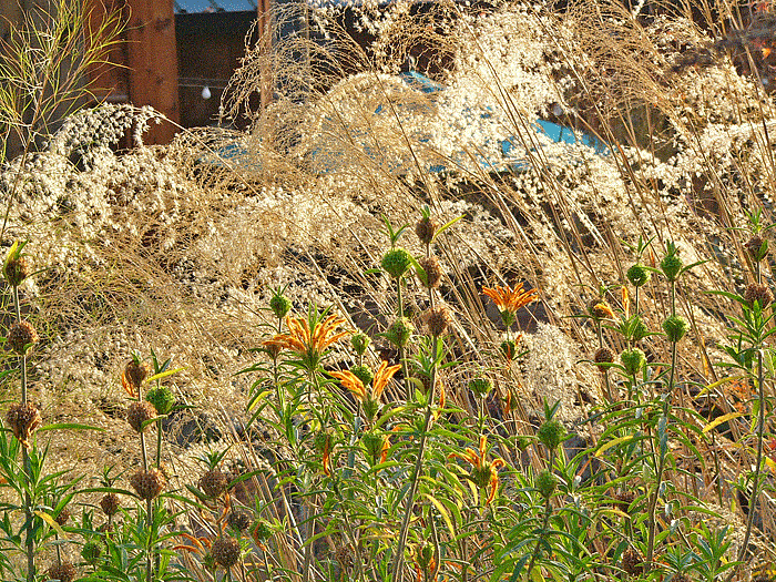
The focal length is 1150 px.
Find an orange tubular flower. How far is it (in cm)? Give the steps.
Position in the image: (308, 338)
Edge pixels: (264, 345), (349, 332)
Size in pixels = √((349 − 264)² + (345 − 332)²) = 86 px
Actual size ≈ 12.3 cm
Depth = focal length × actual size / size in pixels = 1150 × 12.3 / 86 = 164.5 cm
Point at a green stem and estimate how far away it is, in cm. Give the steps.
Position in the image: (758, 469)
Edge pixels: (729, 580), (761, 349)
Size in pixels = √((761 − 729)² + (580 − 349)²) = 233 px
Actual size ≈ 32.6 cm
Depth = focal length × actual size / size in pixels = 1150 × 32.6 / 233 = 160.9 cm
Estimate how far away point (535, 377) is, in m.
2.419
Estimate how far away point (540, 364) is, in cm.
239.8
